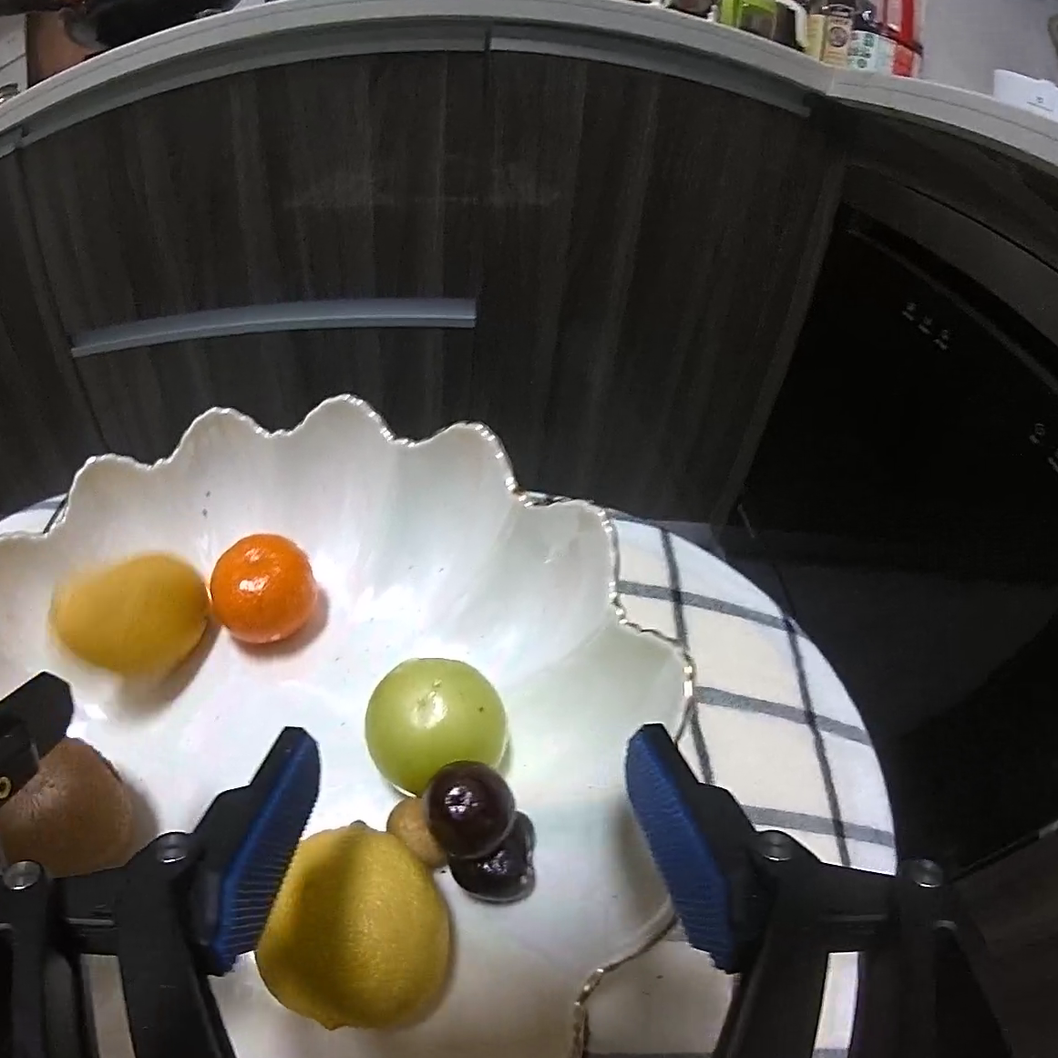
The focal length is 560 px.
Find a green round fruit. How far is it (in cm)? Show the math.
Position in the image: (436, 724)
Edge pixels: (365, 744), (501, 697)
Size in pixels = sqrt((501 - 365)^2 + (744 - 697)^2) = 144 px
True size: about 4.7 cm
Depth = focal length * true size / size in pixels = 560 * 4.7 / 144 = 18.3 cm
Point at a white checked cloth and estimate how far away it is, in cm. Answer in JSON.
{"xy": [754, 650], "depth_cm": 24.6}
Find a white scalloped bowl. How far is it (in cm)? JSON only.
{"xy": [554, 579], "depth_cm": 20.4}
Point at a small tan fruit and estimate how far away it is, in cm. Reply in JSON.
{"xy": [413, 827], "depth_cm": 16.2}
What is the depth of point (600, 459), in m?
0.788
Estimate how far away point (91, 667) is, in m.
0.173
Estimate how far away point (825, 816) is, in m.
0.191
